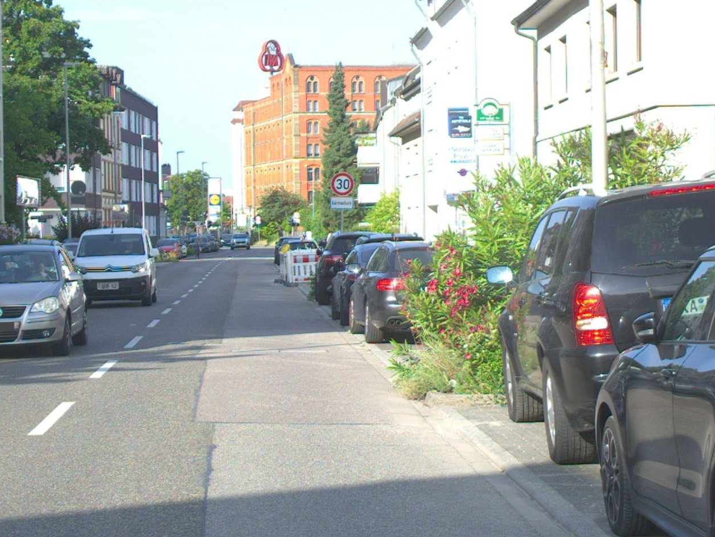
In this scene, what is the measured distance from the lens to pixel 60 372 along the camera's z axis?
2137cm

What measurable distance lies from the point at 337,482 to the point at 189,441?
2531mm

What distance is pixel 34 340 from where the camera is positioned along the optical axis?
2495 centimetres

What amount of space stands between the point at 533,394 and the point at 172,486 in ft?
13.9

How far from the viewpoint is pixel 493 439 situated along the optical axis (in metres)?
14.5

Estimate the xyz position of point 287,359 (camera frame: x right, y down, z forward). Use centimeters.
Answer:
(-85, 109, 2350)

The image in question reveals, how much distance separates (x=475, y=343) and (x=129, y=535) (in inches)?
326

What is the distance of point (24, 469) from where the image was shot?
40.9ft

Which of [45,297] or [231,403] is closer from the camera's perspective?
[231,403]

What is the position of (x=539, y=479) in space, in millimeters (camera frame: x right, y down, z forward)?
(1122, 1292, 12056)

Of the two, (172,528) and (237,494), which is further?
(237,494)

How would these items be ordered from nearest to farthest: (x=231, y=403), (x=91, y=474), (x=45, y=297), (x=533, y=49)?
1. (x=91, y=474)
2. (x=231, y=403)
3. (x=45, y=297)
4. (x=533, y=49)

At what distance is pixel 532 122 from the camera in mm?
61301

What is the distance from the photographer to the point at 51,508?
10773 millimetres

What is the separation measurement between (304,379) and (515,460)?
23.2 feet

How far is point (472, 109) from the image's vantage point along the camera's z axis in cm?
6145

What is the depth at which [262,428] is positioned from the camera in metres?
15.2

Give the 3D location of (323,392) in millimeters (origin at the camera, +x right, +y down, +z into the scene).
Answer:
(-323, 1168, 18452)

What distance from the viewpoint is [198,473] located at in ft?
40.6

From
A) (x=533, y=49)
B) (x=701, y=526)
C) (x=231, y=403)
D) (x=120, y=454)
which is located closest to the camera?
(x=701, y=526)

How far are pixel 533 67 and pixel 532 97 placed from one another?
3.09 ft

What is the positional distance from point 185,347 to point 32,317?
95.1 inches

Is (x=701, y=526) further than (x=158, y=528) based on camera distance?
No
